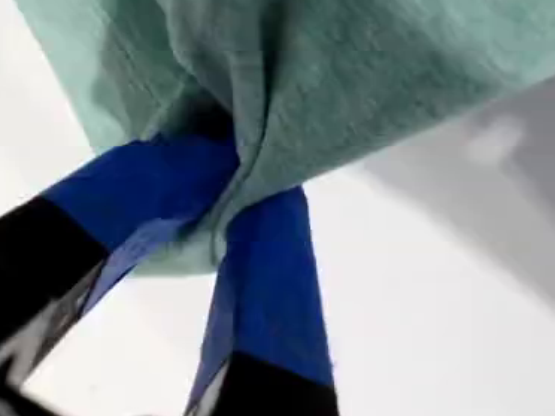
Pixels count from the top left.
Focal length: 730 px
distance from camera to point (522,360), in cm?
17.4 cm

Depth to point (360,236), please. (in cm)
17.5 cm

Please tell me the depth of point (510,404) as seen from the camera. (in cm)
18.5 cm

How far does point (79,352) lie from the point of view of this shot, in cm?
27.5 cm

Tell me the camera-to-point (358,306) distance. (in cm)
19.1 cm

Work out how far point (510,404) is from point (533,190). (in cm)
6.5 cm

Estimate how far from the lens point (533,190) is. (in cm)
14.7 cm

